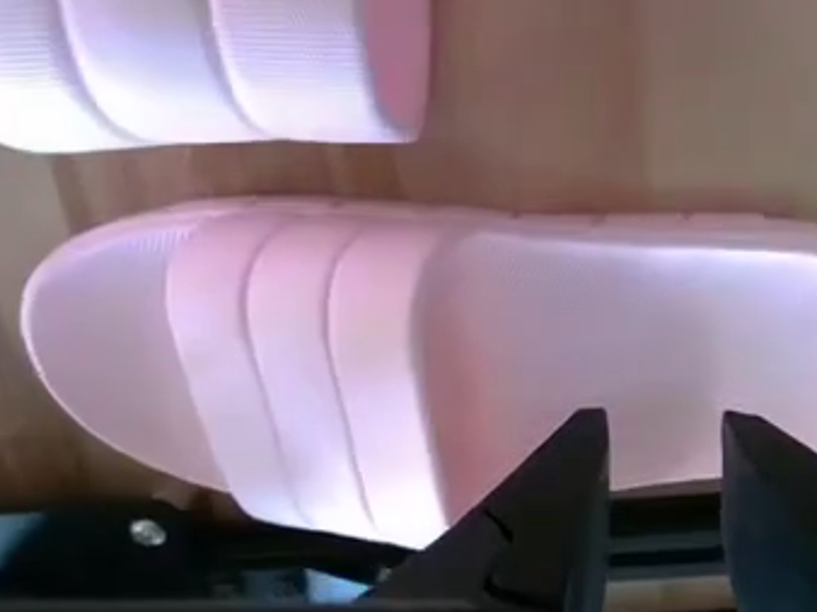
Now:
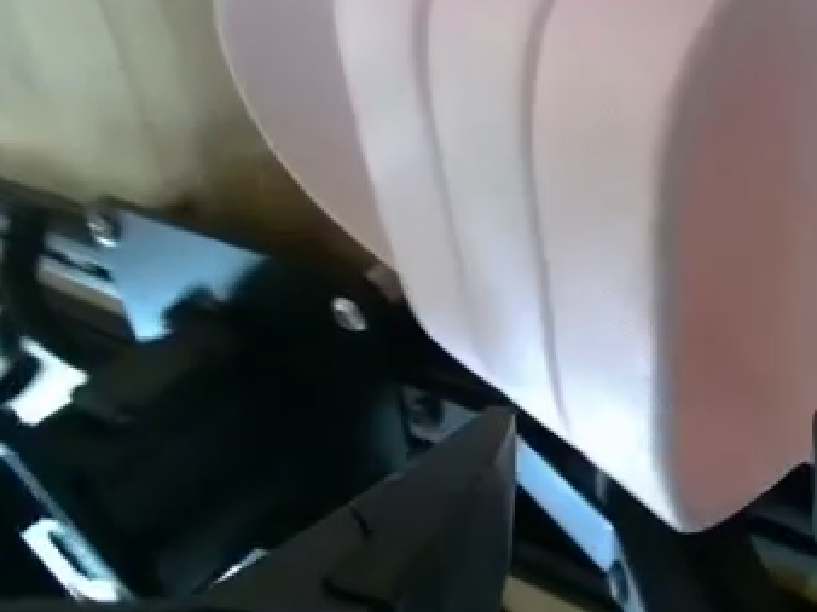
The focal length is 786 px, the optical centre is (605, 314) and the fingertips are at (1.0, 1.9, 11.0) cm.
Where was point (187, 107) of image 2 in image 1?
out of view
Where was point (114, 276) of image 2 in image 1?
out of view
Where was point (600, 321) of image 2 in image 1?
[385, 446]
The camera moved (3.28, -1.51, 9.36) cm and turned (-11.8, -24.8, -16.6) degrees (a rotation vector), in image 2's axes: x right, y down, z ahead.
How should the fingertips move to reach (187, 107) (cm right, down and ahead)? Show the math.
Match in image 1: out of view, so can't triangulate
Estimated depth ~ 23.9 cm
Right of the camera ~ -12.9 cm
Down from the camera ~ -6.4 cm
Offset = (right, down, depth) - fingertips = (-12.9, -6.4, 23.9) - (1.0, 1.9, 11.0) = (-13.9, -8.3, 12.9) cm
Would the fingertips close on that exact spot? no
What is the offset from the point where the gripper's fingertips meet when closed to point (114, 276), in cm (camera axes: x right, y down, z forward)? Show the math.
Match in image 1: out of view, so can't triangulate
Estimated depth ~ 26.2 cm
Right of the camera ~ -16.6 cm
Down from the camera ~ -1.3 cm
Offset = (right, down, depth) - fingertips = (-16.6, -1.3, 26.2) - (1.0, 1.9, 11.0) = (-17.6, -3.2, 15.2) cm
Would the fingertips close on that exact spot? no
